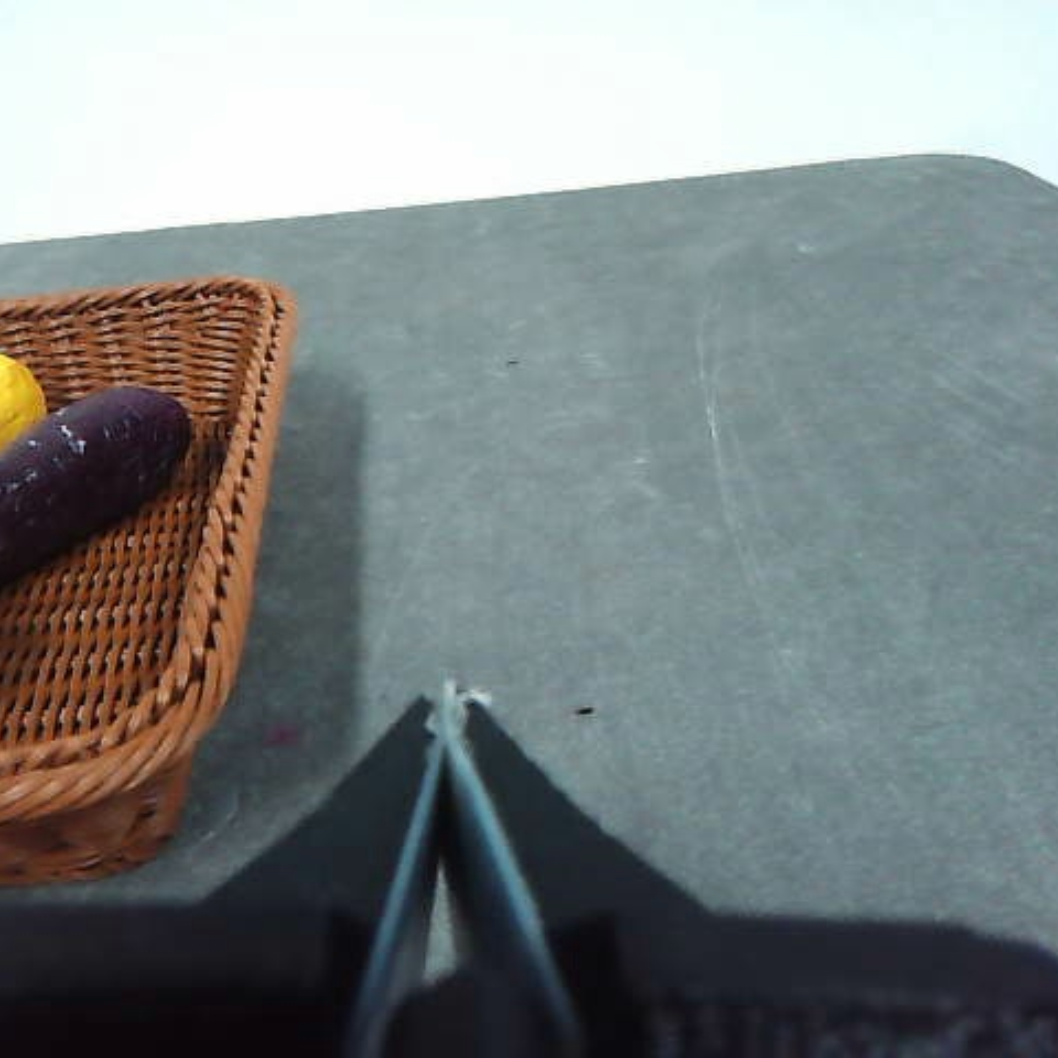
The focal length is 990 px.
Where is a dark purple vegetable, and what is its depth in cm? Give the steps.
Pixel: (102, 452)
Edge pixels: (10, 446), (68, 544)
Size in pixels = √((68 − 10)² + (544 − 446)²) = 114 px
Physical size ≈ 3.8 cm
Depth = focal length × physical size ÷ size in pixels = 990 × 3.8 ÷ 114 = 33.0 cm
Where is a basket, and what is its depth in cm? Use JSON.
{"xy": [45, 772], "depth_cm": 20.3}
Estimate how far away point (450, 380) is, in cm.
47.6
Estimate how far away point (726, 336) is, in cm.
49.2
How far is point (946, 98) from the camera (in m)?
0.69
